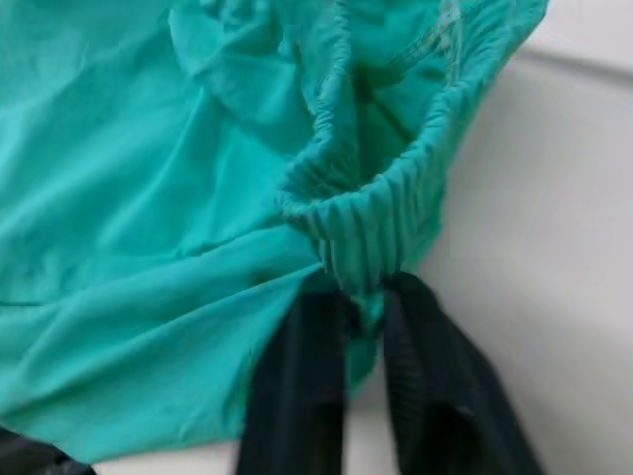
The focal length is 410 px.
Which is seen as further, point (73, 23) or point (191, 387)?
point (73, 23)

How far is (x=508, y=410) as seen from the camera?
6.2 cm

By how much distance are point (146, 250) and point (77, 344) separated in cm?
3.6

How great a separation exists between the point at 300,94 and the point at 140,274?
0.078 m

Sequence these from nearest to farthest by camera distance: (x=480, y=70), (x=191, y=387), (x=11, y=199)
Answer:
(x=480, y=70) < (x=191, y=387) < (x=11, y=199)

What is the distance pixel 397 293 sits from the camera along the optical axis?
0.242ft

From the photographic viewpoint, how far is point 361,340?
87mm

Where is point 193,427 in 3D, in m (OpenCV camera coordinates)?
(-0.034, 0.053, 0.111)

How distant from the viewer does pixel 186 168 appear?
0.143 m

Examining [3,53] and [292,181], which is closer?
[292,181]

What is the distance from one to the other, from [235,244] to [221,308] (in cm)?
1.9

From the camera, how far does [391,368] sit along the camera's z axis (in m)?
0.074

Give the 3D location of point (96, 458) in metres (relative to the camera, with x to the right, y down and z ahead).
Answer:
(-0.066, 0.067, 0.120)

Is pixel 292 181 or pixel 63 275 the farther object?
pixel 63 275

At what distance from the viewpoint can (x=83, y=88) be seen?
0.170m

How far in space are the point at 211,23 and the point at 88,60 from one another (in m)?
0.058

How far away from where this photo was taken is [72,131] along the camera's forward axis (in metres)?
0.164

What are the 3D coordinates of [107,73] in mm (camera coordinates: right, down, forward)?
(-88, -69, 170)

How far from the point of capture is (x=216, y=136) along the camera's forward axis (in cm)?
14.7

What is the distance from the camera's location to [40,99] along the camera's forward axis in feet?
0.558

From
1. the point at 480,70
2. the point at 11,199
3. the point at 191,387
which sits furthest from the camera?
the point at 11,199

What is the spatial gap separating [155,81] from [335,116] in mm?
107

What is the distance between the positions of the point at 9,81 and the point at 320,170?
175 mm
